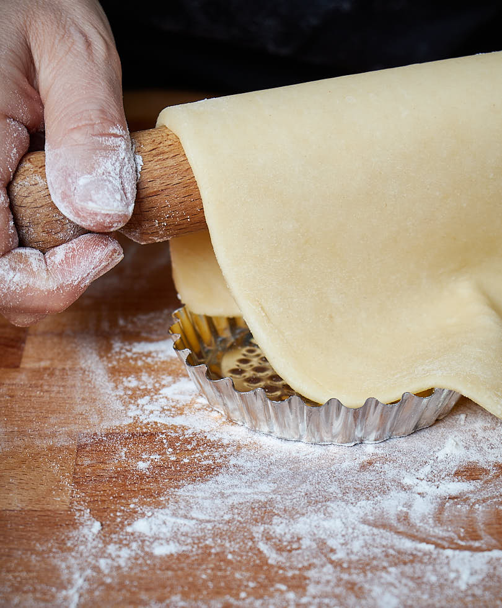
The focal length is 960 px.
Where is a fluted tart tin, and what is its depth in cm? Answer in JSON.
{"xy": [276, 401], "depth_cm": 33.1}
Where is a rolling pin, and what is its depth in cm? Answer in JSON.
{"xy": [150, 205], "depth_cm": 31.1}
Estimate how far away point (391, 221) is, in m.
0.318
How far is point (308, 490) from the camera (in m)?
0.300
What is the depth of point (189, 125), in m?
0.311
